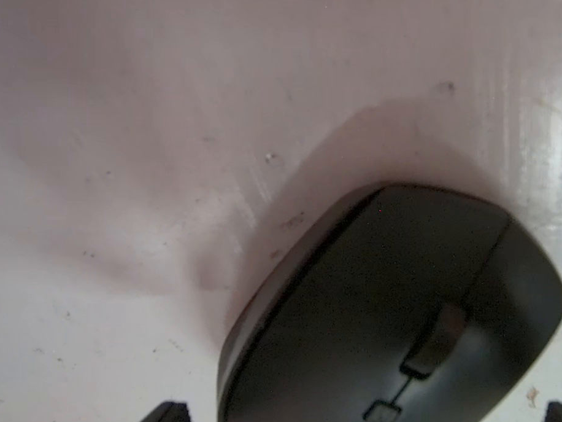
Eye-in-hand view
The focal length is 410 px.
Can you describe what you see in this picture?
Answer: A dark computer mouse with a scroll wheel rests on a pale, scuffed surface with small specks and marks on it.
What's the depth to the black mouse @ (x=390, y=342) in centimetres? Number only.
Answer: 7.6
What distance separates the spot at (x=84, y=339) from the camera in centimetres? Number only.
Answer: 14.4
Between the spot at (x=477, y=303) and the black mouse @ (x=390, y=342), how far is it in centimetres? Number only.
Answer: 1.8
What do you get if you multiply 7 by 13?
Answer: Multiplying 7 by 13 gives 91.
What depth does the camera see the spot at (x=474, y=243) at in centimetres? Number only.
Answer: 6.8
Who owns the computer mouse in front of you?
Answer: I can't tell from a photo.
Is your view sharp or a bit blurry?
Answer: The image is a bit soft and grainy.
